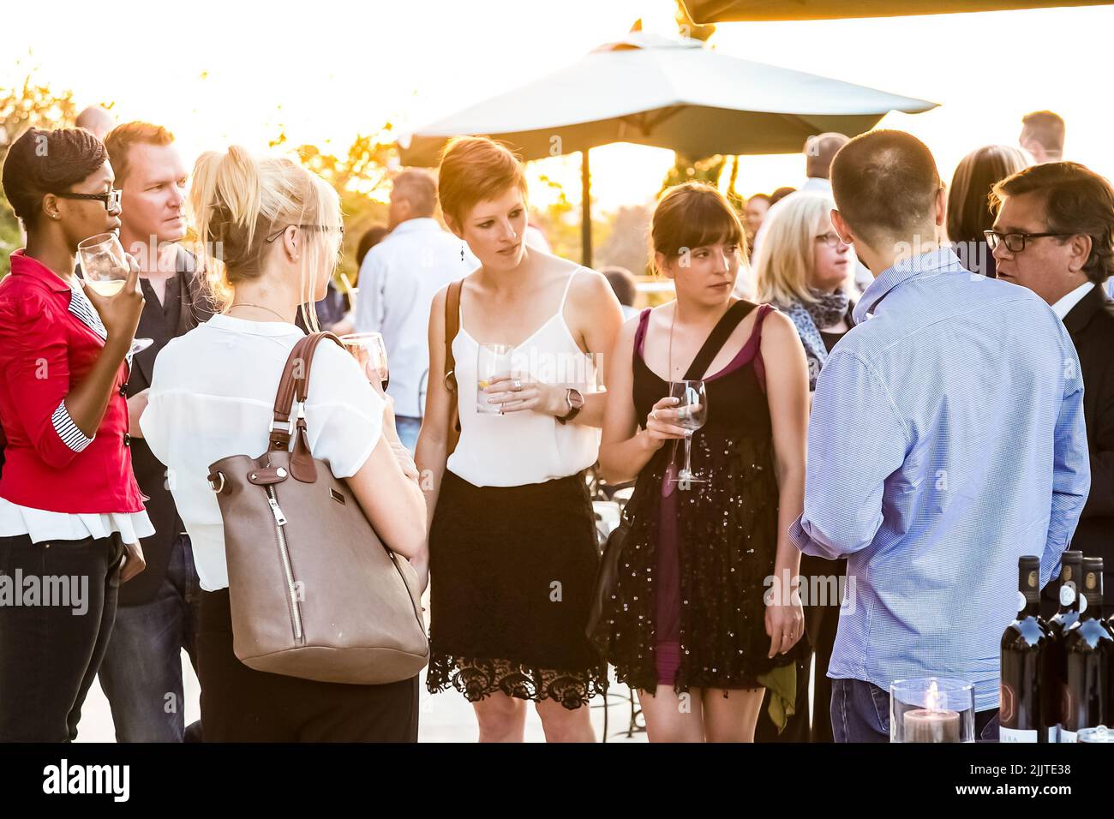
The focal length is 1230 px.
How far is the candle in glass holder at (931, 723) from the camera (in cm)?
181.2
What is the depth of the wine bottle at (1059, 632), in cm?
181.2
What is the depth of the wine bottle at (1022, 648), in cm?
182.1
